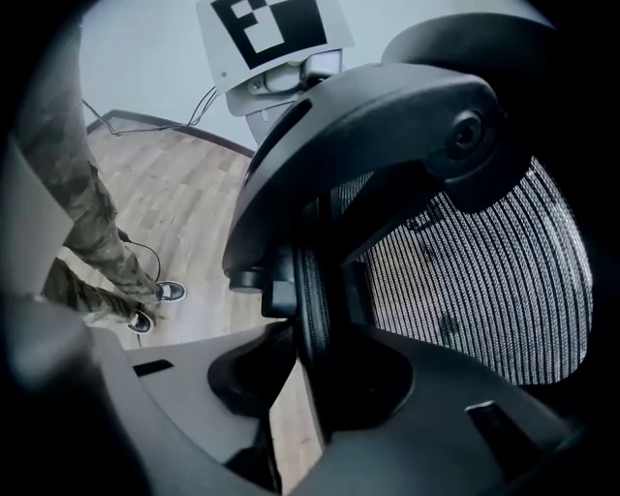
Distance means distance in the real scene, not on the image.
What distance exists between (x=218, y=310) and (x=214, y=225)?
1.873 ft

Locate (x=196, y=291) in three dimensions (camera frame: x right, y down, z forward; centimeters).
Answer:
(-65.3, 24.4, 68.2)

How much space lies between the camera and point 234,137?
1248 mm

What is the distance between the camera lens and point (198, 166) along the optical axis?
39.08 inches

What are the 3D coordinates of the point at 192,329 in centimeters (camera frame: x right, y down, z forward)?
(-63.0, 43.2, 58.2)

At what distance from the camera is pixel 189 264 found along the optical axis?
712 millimetres

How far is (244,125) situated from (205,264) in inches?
56.96

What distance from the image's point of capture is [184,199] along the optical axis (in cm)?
82.9

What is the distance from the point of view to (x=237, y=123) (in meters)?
1.152

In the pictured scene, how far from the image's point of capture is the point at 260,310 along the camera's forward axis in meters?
0.859

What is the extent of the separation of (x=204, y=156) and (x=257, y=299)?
4.546 feet

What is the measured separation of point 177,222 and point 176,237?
117 millimetres

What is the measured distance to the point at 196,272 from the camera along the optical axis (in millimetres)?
721

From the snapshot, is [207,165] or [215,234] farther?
[207,165]

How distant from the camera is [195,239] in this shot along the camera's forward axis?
789mm

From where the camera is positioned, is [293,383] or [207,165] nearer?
[293,383]

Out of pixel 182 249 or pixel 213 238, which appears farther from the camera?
pixel 213 238

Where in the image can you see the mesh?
(484,281)
